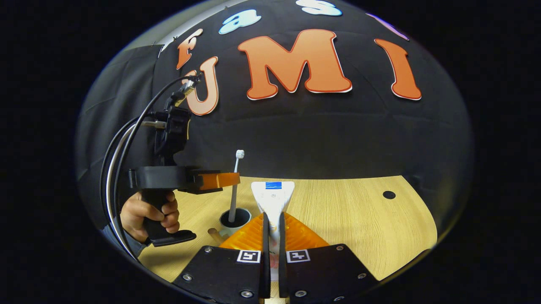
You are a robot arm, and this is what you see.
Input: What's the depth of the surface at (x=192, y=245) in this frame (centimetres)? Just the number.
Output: 30.0
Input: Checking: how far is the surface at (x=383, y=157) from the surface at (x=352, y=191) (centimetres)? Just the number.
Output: 22.2
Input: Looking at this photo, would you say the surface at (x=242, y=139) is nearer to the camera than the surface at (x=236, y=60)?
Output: No.
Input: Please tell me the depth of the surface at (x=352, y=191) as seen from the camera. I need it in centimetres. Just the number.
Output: 48.3
